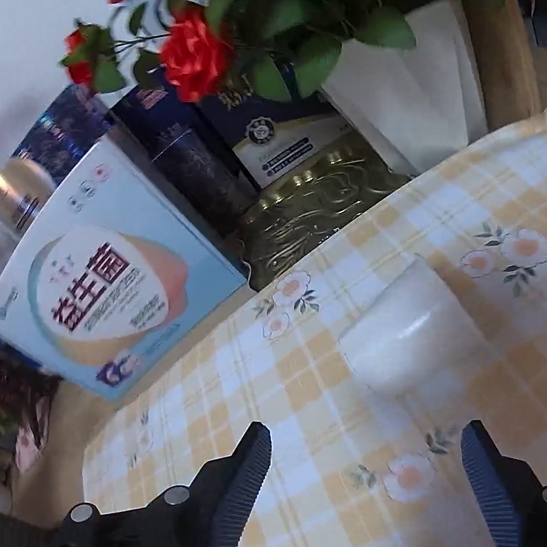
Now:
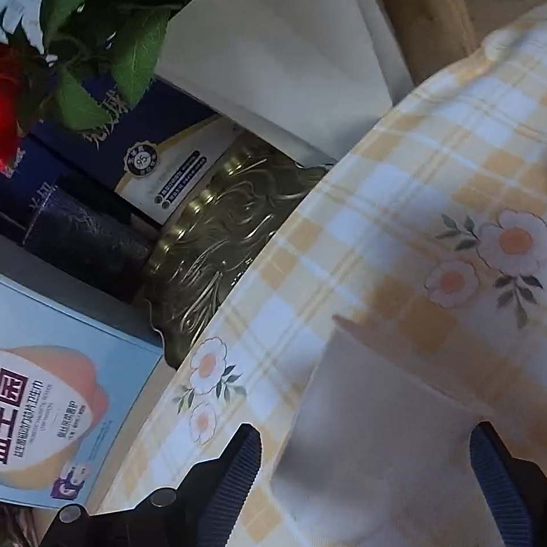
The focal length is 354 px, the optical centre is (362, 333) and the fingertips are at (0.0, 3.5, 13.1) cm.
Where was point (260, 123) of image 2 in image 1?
[373, 133]
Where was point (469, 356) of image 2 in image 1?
[479, 306]
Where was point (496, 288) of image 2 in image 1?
[505, 271]
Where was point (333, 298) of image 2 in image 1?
[398, 259]
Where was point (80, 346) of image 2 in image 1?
[183, 253]
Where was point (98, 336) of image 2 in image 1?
[201, 250]
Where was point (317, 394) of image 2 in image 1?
[379, 306]
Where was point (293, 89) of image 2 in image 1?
[403, 116]
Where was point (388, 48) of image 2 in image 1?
[473, 102]
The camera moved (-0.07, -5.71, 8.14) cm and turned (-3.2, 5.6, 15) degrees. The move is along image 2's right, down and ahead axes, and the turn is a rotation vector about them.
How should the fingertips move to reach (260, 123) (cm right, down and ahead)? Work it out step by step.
Match in image 1: (373, 133)
Lens distortion: too large to triangulate
Depth ≈ 20.5 cm
Right of the camera ≈ -7.1 cm
Down from the camera ≈ -14.5 cm
From the fingertips = (right, down, depth) - fingertips = (-7.1, -14.5, 20.5) - (0.0, 3.5, 13.1) = (-7.1, -18.0, 7.4) cm
Between the fingers? no
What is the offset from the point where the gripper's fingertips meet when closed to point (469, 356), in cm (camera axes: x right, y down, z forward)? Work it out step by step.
Match in image 1: (479, 306)
Lens distortion: small
Without the rotation = (479, 306) rotated by (3.2, -5.6, -15) degrees = (430, 263)
Disparity in y = 263 - 356 = -93 px
Pixels from centre = 263 - 333 = -70 px
Depth = (focal length · move down - pixels from centre · move ahead) / disparity = (354 · (-5.71) - (-70) · 8.14) / (-93) = (-2021.34 - (-569.8)) / (-93) = -1451.54 / (-93) = 15.6 cm
Right of the camera ≈ 4.9 cm
Down from the camera ≈ 1.0 cm
From the fingertips = (right, down, depth) - fingertips = (4.9, 1.0, 15.6) - (0.0, 3.5, 13.1) = (4.9, -2.5, 2.5) cm
Between the fingers? no
